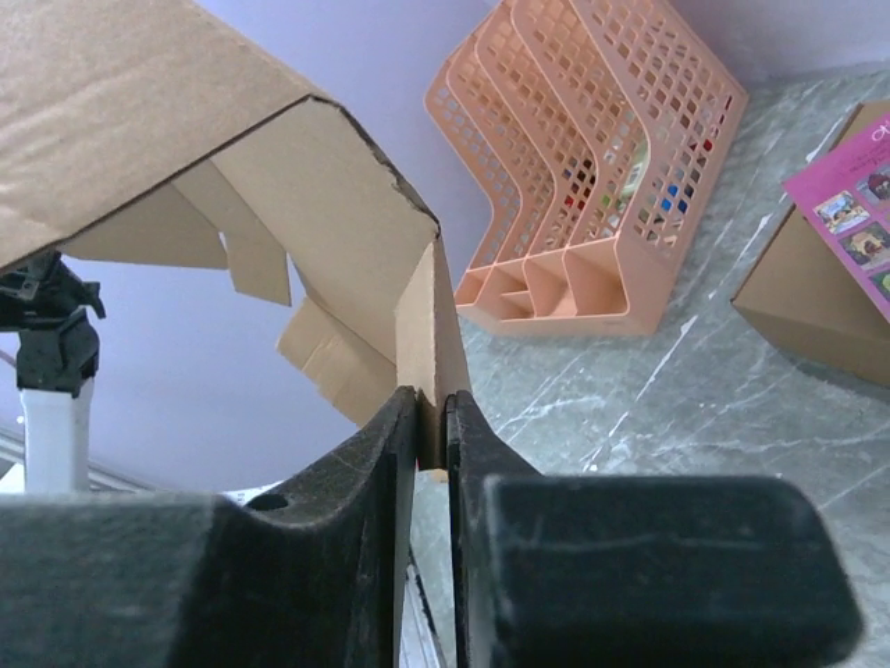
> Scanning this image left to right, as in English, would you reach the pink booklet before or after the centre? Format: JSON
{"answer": "after"}
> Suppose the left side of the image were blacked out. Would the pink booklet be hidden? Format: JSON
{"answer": "no"}
